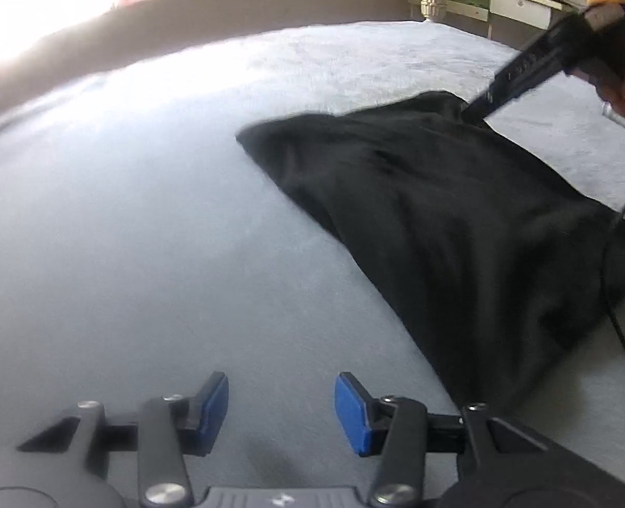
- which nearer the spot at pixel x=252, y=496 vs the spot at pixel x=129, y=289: The spot at pixel x=252, y=496.
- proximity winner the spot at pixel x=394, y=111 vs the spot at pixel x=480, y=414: The spot at pixel x=480, y=414.
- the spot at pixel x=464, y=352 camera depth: 177 mm.
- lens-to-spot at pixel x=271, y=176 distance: 295 mm.
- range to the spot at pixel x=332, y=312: 203 mm.
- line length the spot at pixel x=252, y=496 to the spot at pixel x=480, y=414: 63 mm.
